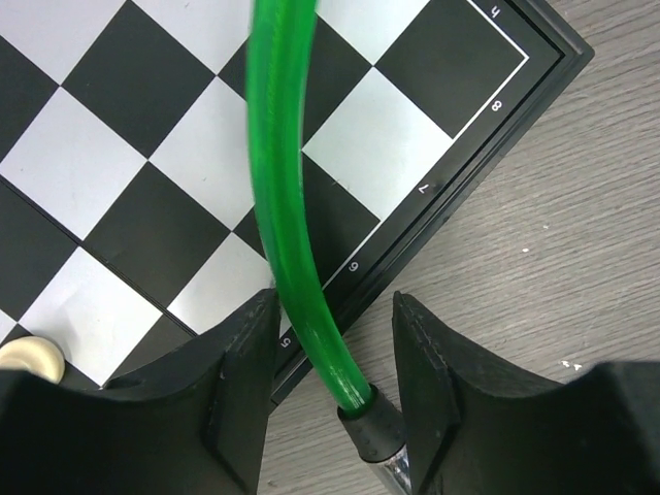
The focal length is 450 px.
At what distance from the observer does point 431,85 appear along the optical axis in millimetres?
143

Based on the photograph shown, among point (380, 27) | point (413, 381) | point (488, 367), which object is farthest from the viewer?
point (380, 27)

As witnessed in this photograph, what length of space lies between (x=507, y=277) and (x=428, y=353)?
96mm

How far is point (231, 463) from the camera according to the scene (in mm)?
85

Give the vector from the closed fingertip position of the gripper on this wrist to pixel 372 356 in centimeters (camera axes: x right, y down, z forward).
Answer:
(1.6, 2.4, 2.7)

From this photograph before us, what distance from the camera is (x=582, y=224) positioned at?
0.168 m

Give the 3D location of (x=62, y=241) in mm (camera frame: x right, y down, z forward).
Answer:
(-89, -2, 151)

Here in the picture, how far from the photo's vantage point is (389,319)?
6.84 inches

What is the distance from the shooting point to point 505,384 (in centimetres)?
7.0

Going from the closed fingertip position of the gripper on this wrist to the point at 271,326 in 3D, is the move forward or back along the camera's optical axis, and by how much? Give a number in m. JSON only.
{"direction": "back", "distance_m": 0.018}

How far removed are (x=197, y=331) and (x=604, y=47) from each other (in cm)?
17.9

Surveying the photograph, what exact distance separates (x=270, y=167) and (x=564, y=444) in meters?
0.097

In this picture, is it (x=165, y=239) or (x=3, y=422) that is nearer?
(x=3, y=422)

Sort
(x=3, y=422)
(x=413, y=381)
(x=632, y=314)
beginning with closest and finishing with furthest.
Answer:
(x=3, y=422) < (x=413, y=381) < (x=632, y=314)

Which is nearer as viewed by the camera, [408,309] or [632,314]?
[408,309]

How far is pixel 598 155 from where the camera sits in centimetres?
16.5

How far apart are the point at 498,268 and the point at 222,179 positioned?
0.108 meters

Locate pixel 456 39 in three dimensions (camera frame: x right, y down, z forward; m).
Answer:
(0.041, -0.067, 0.141)

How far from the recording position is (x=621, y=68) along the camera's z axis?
160mm

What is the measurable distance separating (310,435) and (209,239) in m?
0.091

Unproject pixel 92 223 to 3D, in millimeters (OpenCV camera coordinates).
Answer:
(-79, -8, 150)

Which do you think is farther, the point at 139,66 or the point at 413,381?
the point at 139,66

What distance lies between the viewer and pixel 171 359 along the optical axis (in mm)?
89

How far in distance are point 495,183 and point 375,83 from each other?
6.1cm

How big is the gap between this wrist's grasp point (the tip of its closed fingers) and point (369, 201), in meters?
0.036

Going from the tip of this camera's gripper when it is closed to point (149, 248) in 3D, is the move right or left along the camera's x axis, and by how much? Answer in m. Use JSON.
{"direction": "left", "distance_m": 0.062}

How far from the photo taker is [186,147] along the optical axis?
146 mm
